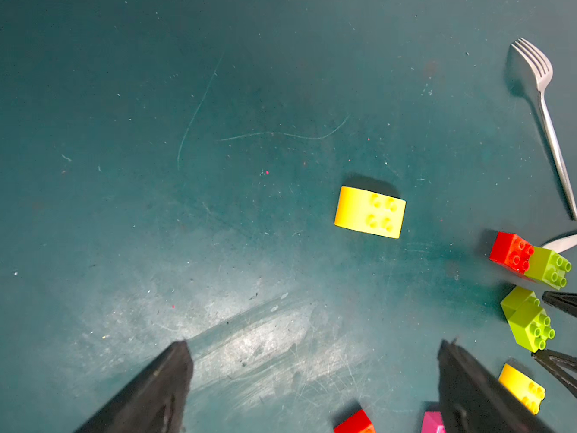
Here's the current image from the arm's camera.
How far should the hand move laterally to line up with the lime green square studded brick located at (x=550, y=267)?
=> right: 23.8 centimeters
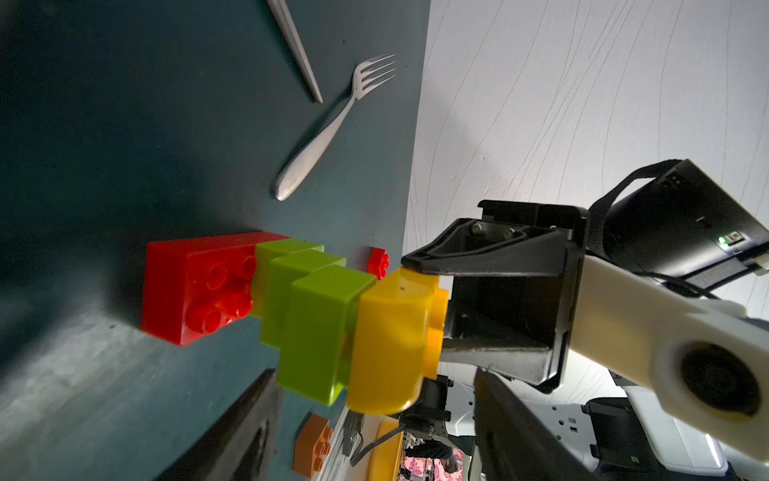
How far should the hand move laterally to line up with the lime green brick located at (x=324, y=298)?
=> left: 1.7 centimeters
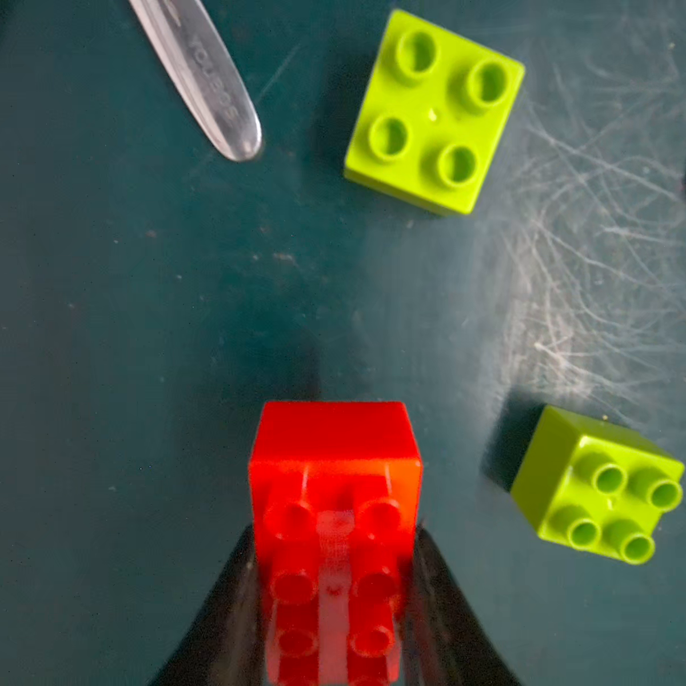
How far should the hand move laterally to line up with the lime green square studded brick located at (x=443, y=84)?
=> right: 2.4 centimeters
